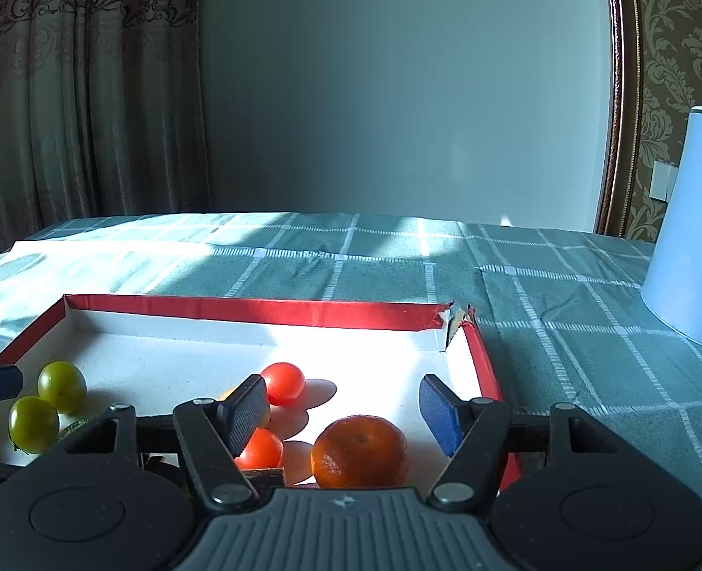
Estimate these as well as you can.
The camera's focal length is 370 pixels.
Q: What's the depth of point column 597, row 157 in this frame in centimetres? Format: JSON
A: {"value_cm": 75.4}
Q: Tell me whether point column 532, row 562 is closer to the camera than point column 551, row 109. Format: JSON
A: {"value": true}
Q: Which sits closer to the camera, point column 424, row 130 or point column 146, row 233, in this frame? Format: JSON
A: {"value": "point column 146, row 233"}
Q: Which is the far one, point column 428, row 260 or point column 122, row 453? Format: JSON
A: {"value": "point column 428, row 260"}
